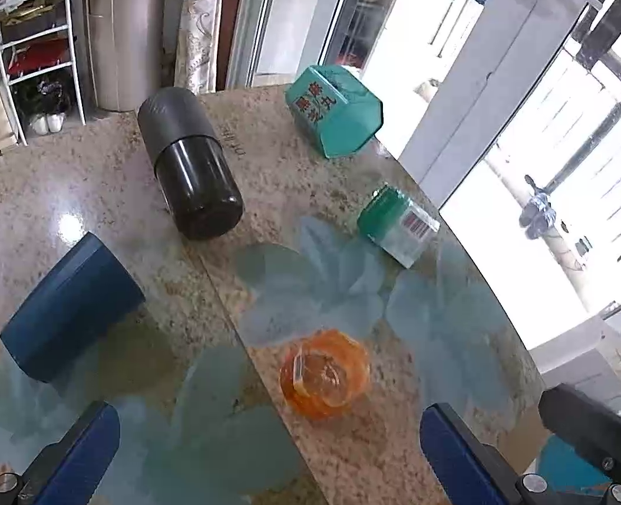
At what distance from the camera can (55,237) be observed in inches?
12.07

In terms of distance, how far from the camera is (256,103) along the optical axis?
1.660 feet

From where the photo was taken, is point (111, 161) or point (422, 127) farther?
point (422, 127)

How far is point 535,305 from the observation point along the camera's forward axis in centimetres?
164.5

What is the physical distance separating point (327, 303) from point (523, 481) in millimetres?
292

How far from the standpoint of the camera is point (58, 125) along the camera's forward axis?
1281mm

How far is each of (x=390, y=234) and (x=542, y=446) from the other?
326 millimetres

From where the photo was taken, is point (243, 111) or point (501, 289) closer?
point (243, 111)

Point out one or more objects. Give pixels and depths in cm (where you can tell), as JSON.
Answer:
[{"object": "teal hexagonal box", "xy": [336, 111], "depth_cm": 40.6}, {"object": "dark blue cup", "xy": [74, 308], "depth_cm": 22.2}, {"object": "black cylinder", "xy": [189, 164], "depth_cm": 31.7}, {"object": "green-capped jar", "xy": [398, 223], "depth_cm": 36.8}, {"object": "orange glass", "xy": [324, 373]}]

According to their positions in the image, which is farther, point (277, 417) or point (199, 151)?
point (199, 151)

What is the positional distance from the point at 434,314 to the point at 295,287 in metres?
0.16

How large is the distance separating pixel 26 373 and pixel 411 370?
346 mm

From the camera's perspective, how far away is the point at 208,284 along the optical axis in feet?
1.08

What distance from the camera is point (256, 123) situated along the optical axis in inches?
18.82

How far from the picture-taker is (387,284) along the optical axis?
0.39m

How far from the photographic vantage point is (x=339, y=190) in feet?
1.47

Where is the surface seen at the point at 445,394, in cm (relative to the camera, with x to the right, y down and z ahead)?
(14.3, 14.1, 33.6)

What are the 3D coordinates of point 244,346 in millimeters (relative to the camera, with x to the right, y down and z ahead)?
(-57, 81, 306)
